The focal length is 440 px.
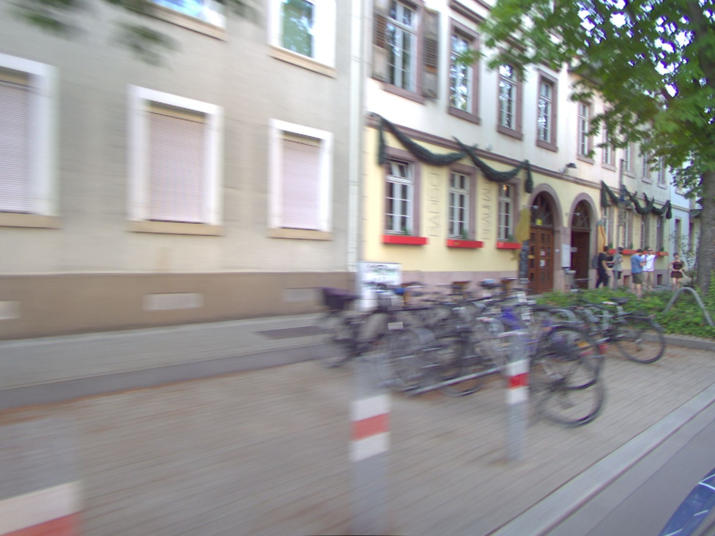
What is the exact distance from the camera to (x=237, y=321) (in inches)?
314

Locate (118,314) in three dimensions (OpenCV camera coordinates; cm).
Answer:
(-380, 71, 704)

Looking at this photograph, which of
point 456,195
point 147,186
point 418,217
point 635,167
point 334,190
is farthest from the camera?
point 635,167

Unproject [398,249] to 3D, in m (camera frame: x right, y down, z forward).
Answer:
(1.04, -0.46, 11.13)

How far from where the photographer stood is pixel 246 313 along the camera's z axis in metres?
8.44

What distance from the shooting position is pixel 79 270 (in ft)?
22.0

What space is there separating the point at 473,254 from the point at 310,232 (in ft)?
19.1

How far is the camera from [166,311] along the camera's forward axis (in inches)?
295

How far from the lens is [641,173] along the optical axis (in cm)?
2153

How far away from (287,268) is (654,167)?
19.4m

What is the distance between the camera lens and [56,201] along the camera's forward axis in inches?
256

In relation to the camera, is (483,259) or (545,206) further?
(545,206)

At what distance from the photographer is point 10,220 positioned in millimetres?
6150

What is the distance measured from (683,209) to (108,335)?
30.3 metres

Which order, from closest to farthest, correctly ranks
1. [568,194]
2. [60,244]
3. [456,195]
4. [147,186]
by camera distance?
[60,244], [147,186], [456,195], [568,194]

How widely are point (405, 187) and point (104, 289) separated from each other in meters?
7.72

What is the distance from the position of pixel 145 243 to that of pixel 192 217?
975 mm

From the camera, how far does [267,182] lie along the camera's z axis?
8715 mm

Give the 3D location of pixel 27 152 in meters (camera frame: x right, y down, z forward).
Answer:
(-4.77, -1.61, 6.38)

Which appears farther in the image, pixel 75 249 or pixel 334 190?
pixel 334 190

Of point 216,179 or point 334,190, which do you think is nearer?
point 216,179

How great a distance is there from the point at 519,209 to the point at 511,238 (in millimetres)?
1323

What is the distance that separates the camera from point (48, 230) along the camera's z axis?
646 cm
